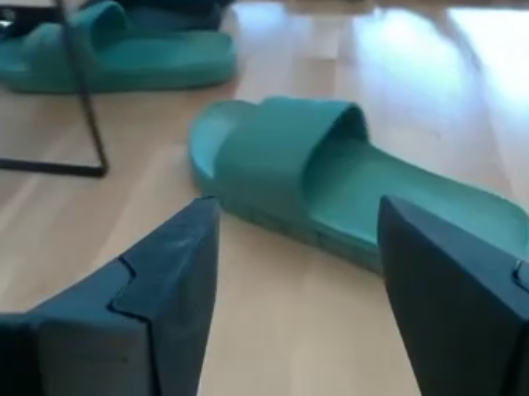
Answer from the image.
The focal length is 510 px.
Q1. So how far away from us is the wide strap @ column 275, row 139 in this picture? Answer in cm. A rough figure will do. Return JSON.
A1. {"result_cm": 35}

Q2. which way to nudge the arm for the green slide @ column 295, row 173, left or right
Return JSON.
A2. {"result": "right"}

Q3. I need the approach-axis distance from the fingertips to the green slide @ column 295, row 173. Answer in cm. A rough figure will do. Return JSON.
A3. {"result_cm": 20}

